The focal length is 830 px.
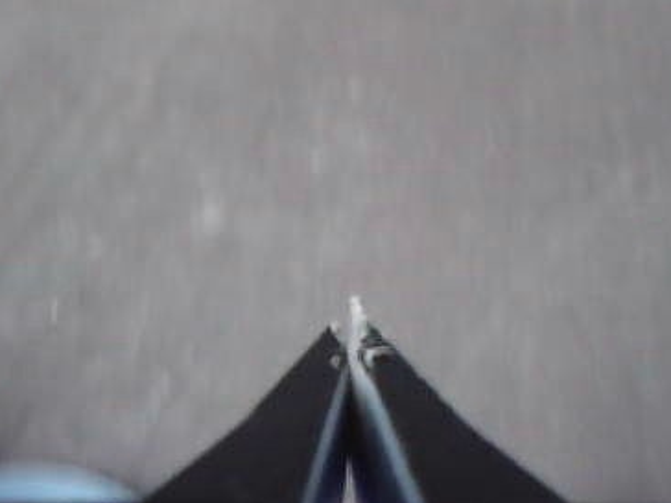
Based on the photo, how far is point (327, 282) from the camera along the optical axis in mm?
499

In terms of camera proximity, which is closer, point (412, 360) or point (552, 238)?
point (412, 360)

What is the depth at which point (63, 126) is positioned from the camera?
61.7 centimetres

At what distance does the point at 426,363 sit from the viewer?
45.5cm

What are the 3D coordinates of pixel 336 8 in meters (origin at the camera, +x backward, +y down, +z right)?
(-0.717, -0.214, 0.001)

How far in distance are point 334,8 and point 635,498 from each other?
0.480 meters

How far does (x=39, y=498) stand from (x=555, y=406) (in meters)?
0.252

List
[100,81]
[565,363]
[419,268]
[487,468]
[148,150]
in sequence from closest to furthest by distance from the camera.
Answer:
[487,468]
[565,363]
[419,268]
[148,150]
[100,81]

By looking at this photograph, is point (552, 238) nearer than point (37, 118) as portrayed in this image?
Yes

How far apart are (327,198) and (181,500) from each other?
47.3cm

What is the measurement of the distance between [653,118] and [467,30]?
17.6cm

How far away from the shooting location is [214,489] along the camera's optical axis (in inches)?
3.24

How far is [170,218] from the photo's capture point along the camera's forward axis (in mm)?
543

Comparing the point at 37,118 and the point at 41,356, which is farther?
the point at 37,118

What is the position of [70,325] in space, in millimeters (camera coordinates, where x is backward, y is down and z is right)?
(-486, 42, -152)

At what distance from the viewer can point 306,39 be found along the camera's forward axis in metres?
0.683

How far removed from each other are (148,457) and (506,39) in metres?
0.436

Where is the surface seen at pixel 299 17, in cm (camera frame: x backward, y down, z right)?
(-70.9, -20.4, -3.1)

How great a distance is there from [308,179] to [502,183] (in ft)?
0.428

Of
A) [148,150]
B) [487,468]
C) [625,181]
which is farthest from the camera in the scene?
[148,150]

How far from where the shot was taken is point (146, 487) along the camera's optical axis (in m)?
0.416

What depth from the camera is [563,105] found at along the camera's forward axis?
0.605m

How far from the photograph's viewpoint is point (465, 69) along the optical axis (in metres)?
0.645
